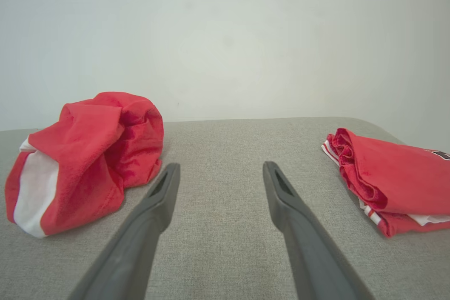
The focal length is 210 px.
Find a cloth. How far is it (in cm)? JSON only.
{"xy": [89, 156], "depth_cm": 20.4}
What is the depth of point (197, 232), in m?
0.216
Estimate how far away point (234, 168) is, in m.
0.300
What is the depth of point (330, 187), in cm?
26.6
